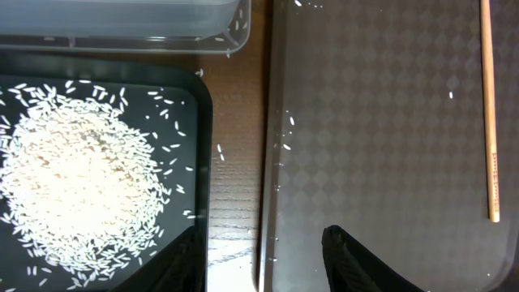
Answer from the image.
1. What's the lateral misalignment of the black tray at (33,69) relative to the jaws?
[A] right: 15.0 centimetres
[B] left: 15.0 centimetres
B
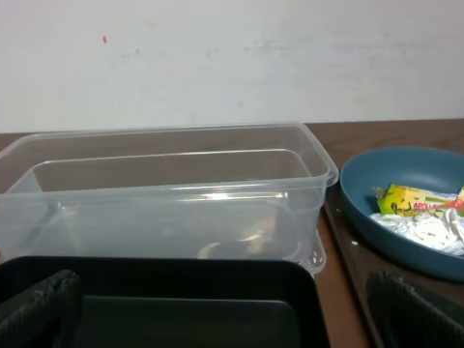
2. What's the lateral misalignment of the black tray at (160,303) relative to the jaws?
[A] right: 5.5 centimetres
[B] left: 5.5 centimetres
B
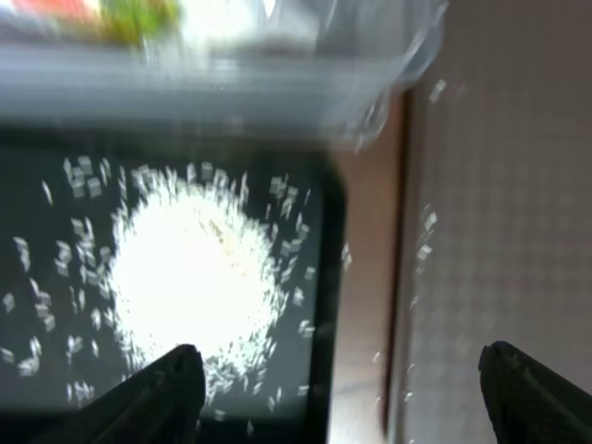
3. What's the lateral misalignment of the black tray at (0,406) relative to the jaws?
[A] right: 20.3 centimetres
[B] left: 20.3 centimetres
B
